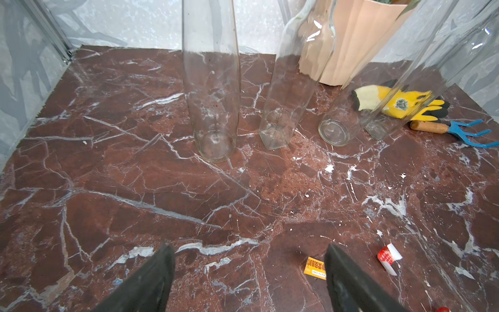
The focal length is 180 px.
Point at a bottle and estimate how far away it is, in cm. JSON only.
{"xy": [307, 38], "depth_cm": 19.4}
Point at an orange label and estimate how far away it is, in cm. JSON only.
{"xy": [314, 269], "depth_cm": 24.5}
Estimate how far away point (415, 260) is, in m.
0.28
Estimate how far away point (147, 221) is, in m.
0.26
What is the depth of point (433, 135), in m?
0.43
